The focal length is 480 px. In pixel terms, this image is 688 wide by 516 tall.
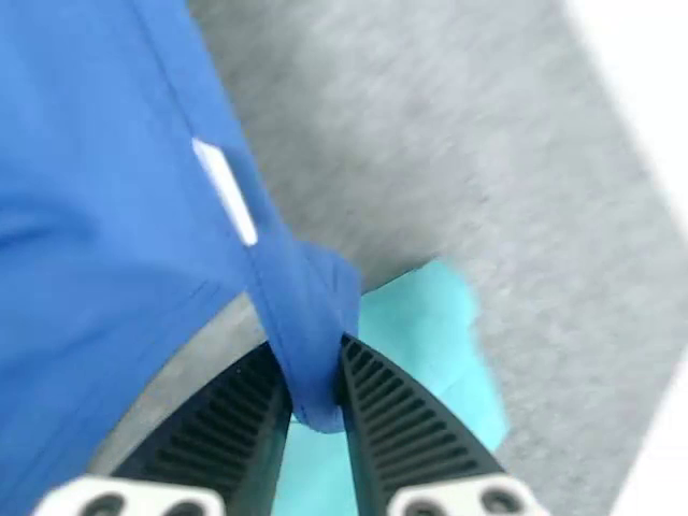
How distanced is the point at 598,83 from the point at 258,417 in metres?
0.373

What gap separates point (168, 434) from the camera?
0.290 feet

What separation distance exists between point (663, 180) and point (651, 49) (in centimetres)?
10.8

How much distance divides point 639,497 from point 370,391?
18.32 inches

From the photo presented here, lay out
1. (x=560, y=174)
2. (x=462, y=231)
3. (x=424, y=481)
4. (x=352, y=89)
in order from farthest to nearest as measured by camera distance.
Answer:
(x=560, y=174)
(x=462, y=231)
(x=352, y=89)
(x=424, y=481)

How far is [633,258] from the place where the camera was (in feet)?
1.345

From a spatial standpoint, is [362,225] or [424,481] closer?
[424,481]

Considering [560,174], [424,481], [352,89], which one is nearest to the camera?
[424,481]

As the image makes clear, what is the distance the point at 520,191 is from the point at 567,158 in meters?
0.053

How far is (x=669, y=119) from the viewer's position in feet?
1.349

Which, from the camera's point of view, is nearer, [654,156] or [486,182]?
[486,182]

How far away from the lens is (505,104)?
32.0 centimetres

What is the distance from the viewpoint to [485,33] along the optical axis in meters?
0.305

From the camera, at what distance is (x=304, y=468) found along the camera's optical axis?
0.816ft

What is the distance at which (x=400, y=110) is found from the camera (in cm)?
28.0

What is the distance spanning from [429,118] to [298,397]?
0.214 metres

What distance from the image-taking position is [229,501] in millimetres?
77

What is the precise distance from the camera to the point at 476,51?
0.303 meters

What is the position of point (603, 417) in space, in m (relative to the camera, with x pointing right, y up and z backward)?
(0.209, -0.133, -0.408)

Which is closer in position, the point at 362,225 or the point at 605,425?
the point at 362,225

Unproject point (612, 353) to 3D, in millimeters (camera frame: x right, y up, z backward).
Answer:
(216, -79, -408)

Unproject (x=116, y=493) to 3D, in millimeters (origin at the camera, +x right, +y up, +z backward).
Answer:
(-35, -34, -70)

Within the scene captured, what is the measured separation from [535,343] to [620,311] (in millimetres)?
104
